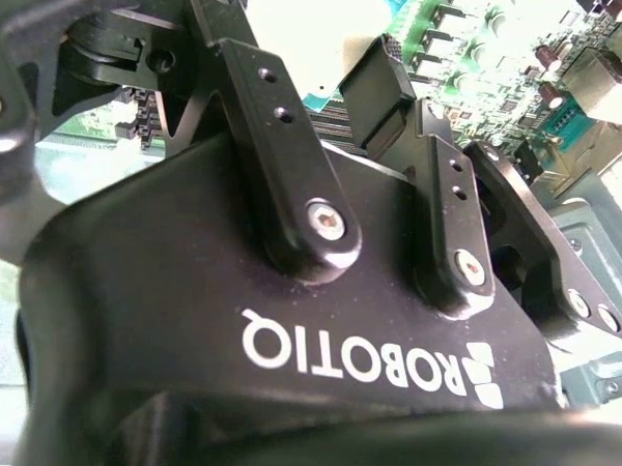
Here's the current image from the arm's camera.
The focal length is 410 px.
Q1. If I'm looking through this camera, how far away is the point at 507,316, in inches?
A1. approximately 3.6 in

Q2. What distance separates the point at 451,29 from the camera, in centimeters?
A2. approximately 17.0 cm

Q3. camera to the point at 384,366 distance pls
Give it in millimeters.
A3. approximately 69 mm

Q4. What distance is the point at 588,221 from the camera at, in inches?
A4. approximately 7.9 in

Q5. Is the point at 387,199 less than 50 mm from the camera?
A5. no

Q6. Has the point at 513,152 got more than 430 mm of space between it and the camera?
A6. no

